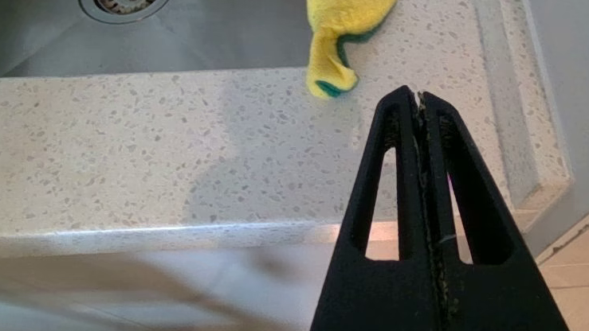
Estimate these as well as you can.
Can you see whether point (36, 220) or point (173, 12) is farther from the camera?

Point (173, 12).

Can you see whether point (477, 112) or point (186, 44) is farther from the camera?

Point (186, 44).

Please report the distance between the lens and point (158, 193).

Somewhere near 0.317 meters.

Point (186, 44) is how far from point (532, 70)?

Roughly 0.398 meters in a straight line.

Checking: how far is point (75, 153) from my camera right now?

The camera is 0.337 meters from point (75, 153).

